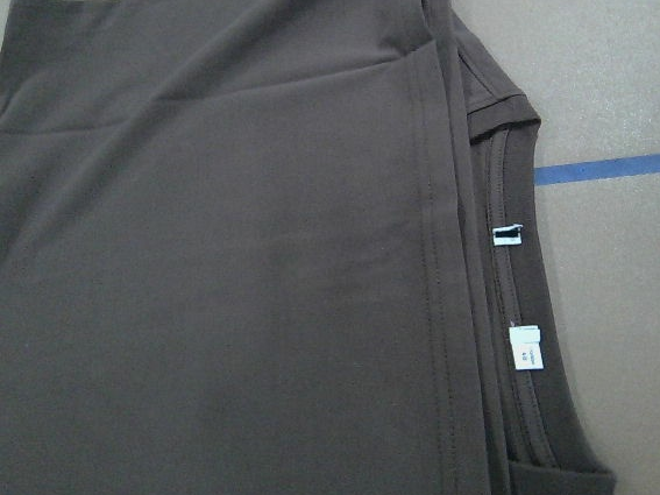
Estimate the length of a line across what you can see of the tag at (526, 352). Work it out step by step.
Actual span ≈ 1.9 cm
Endpoints: (523, 326), (528, 369)
Apparent span = √((528 − 523)² + (369 − 326)²) = 43 px
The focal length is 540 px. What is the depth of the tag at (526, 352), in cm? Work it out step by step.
Distance = focal length × actual span / apparent span = 540 × 1.9 / 43 = 23.9 cm
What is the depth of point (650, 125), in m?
0.270
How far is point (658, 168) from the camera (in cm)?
26.1
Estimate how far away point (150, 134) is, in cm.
34.9
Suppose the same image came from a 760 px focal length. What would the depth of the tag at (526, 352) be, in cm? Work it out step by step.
Distance = focal length × actual span / apparent span = 760 × 1.9 / 43 = 33.6 cm
